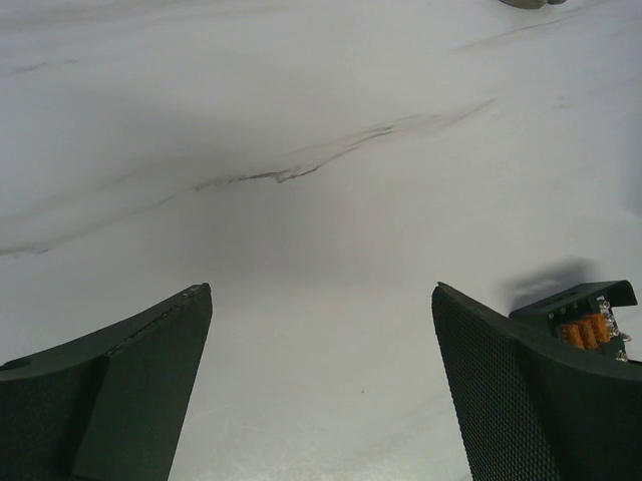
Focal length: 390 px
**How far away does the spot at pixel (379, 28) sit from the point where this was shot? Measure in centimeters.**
28.7 cm.

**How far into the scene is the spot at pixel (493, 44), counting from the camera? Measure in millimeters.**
320 mm.

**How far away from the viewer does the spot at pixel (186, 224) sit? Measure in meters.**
0.224 m.

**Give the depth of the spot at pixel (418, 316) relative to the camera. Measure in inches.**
10.3 in.

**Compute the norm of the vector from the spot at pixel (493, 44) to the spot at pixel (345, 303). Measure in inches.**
9.8 in.

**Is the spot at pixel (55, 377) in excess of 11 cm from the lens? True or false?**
False.

